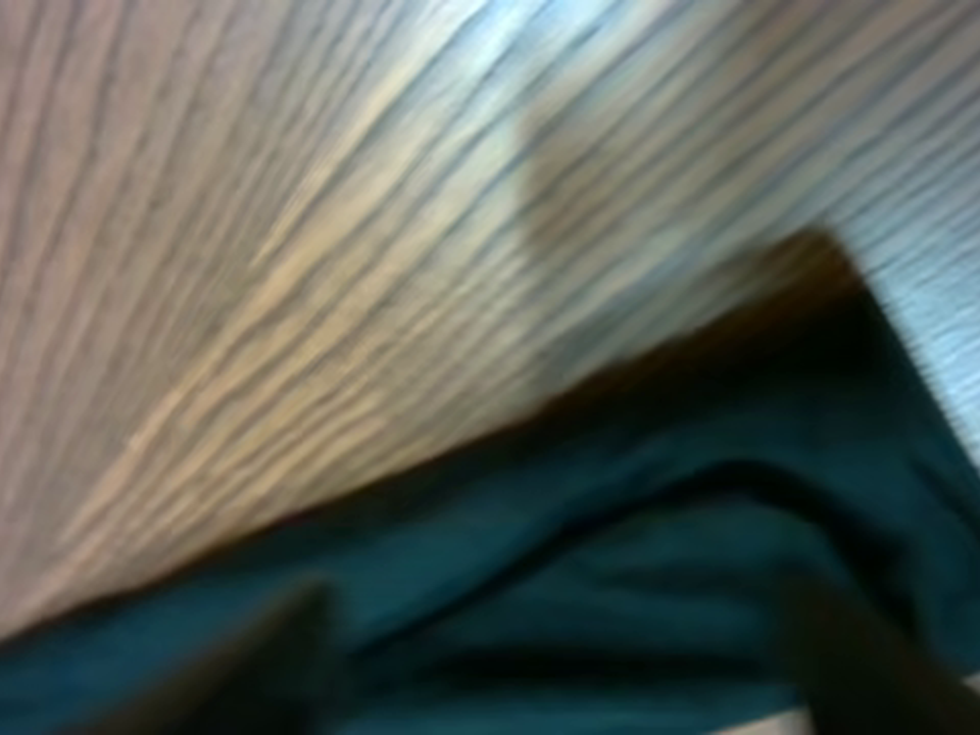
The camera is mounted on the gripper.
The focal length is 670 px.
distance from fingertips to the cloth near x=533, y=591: 4.8 inches
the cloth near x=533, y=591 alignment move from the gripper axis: 0.3 inches left and 3.2 inches down
